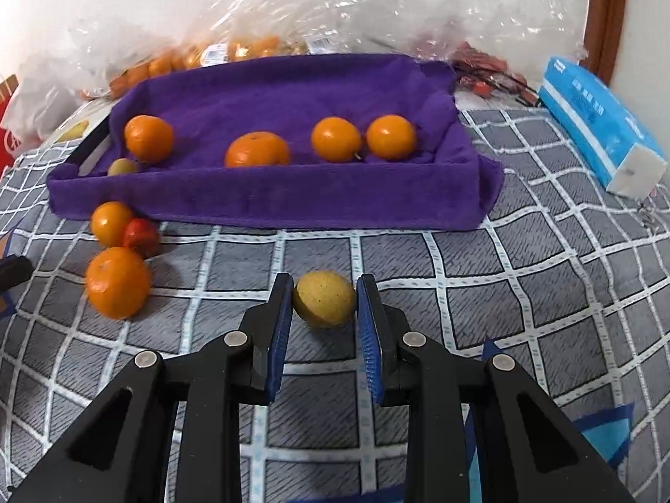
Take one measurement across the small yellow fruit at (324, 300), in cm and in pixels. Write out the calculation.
Physical span ~ 2.3 cm
Edge pixels: (324, 270), (324, 328)
Span in the image = 328 - 270 = 58 px
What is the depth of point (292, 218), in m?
0.17
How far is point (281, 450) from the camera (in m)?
0.09
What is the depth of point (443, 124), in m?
0.19
